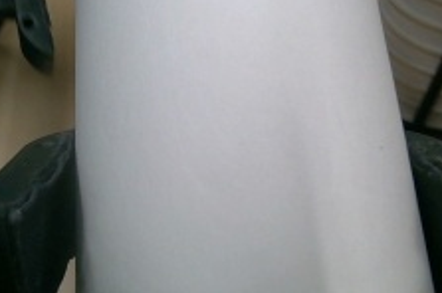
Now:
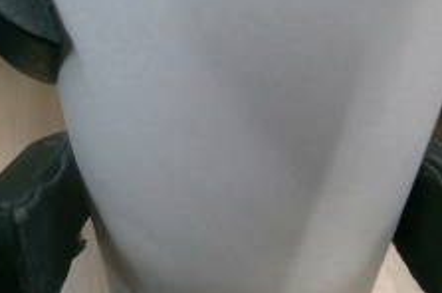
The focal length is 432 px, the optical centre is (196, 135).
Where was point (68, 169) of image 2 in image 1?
on the gripper
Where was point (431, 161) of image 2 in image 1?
on the gripper
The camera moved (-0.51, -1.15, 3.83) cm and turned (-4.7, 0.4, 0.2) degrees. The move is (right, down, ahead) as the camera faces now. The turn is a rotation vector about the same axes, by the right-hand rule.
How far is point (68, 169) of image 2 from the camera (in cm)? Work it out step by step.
Match in image 1: it moves with the camera, so can't triangulate
Depth by eye ≈ 8.2 cm
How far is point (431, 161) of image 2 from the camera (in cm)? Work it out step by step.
Match in image 1: it moves with the camera, so can't triangulate
Depth by eye ≈ 8.2 cm
